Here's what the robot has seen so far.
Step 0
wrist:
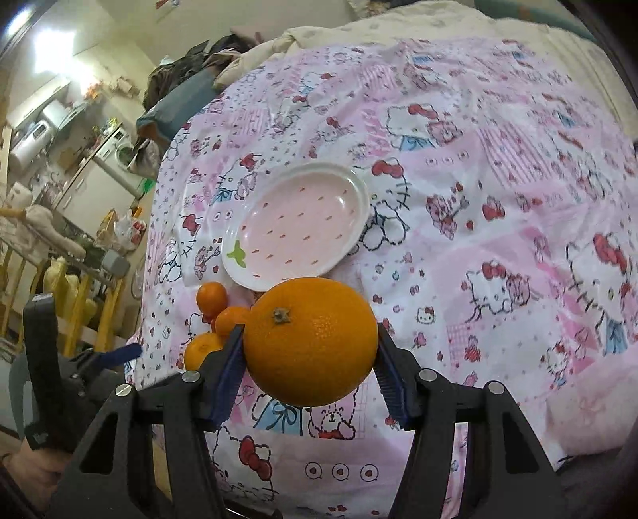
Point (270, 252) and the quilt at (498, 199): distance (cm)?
About 28.4 centimeters.
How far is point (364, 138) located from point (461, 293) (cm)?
About 27.3 centimeters.
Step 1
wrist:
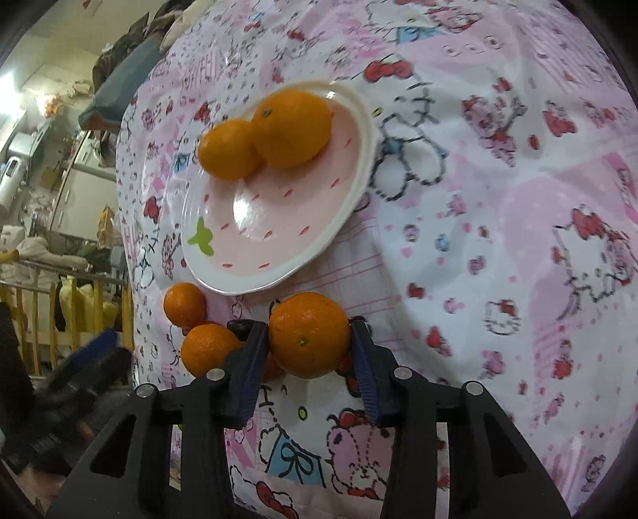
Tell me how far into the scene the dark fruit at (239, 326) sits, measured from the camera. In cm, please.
About 17.1 centimeters.
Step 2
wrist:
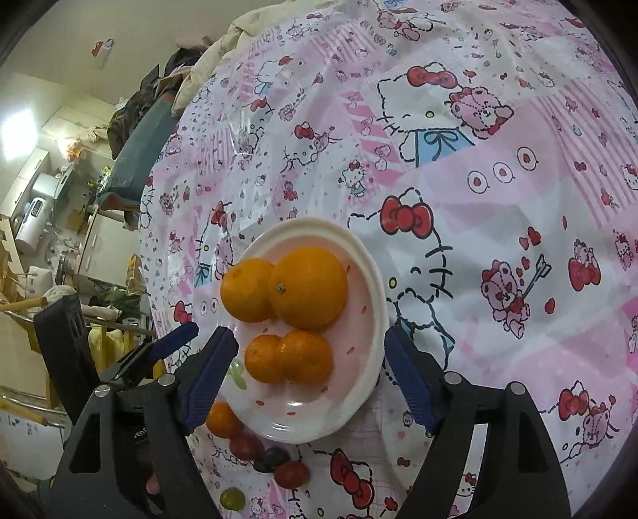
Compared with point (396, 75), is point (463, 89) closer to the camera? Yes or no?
Yes.
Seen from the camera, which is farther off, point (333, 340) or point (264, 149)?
Point (264, 149).
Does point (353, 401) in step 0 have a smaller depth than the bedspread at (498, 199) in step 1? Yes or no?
No.
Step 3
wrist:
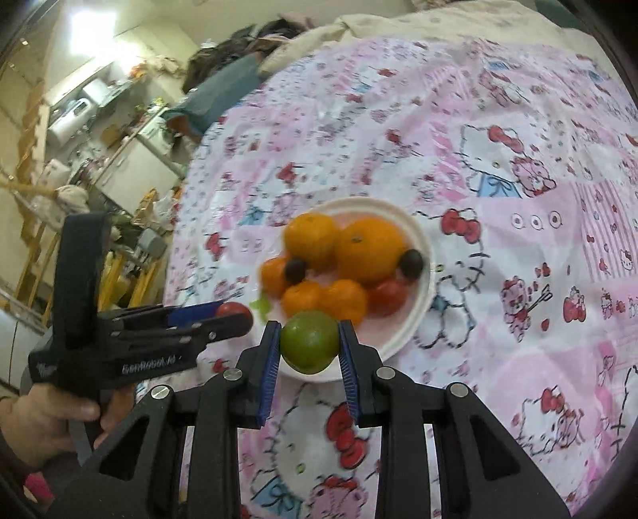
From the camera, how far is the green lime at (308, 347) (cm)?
About 10.6 centimeters.
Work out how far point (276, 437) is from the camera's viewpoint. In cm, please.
About 18.9 centimeters.
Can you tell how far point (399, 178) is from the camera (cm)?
About 26.2 centimeters.
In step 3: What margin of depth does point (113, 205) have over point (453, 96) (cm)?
About 144.3 centimeters.
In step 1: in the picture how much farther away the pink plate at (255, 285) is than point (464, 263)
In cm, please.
About 4.7 centimeters.
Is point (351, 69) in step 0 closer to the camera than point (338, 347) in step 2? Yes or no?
No.
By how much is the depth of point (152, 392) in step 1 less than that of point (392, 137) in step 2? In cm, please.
12.5 centimeters.
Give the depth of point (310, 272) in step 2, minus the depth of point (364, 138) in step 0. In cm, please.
-16.8 centimeters.
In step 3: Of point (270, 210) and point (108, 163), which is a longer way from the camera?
Point (108, 163).
